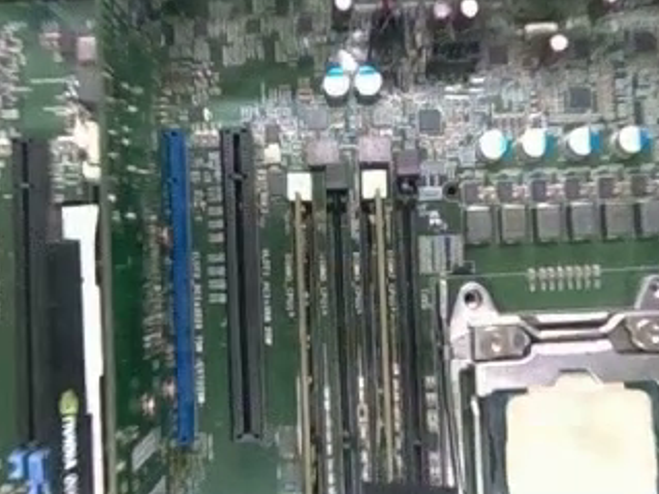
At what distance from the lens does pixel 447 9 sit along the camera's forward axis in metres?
0.234

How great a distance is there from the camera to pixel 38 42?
248 mm

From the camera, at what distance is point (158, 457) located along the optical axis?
8.34 inches

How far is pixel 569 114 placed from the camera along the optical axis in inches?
9.63

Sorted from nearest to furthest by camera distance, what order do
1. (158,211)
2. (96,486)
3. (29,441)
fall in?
(96,486) < (158,211) < (29,441)

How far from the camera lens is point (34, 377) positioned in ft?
0.801

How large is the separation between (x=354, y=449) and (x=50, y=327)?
0.103 metres

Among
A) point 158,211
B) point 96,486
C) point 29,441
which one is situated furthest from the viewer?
point 29,441

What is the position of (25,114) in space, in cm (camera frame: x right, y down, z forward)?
(-9.1, -4.0, 24.8)

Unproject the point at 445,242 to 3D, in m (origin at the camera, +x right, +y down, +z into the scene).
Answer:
(0.035, -0.001, 0.245)

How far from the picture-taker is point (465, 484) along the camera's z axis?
0.241 metres

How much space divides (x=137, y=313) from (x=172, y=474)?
58 millimetres

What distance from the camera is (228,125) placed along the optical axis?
0.246 metres

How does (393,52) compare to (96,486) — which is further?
(393,52)

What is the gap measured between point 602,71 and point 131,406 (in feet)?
0.545

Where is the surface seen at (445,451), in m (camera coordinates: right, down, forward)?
(0.034, 0.060, 0.243)

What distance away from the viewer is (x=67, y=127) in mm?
247

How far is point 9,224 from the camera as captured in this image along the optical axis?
247 mm

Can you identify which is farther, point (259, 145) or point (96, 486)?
point (259, 145)

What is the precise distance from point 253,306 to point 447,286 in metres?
0.058

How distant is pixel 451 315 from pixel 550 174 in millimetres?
52

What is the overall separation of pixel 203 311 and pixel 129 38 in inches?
3.40
